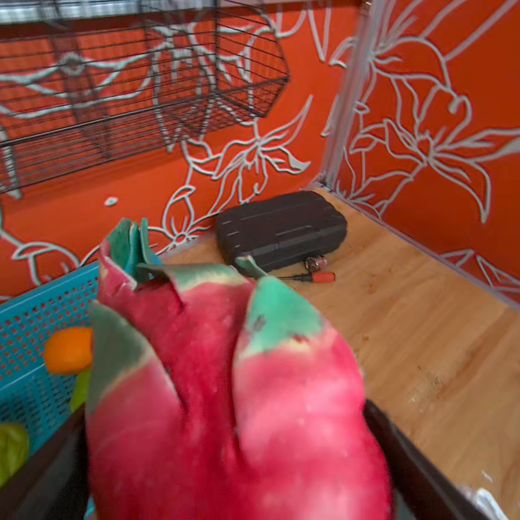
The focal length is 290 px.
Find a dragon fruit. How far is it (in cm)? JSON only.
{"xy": [222, 397], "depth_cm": 6.5}
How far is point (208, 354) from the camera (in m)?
0.070
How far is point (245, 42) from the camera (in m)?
0.483
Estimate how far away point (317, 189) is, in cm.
77.8
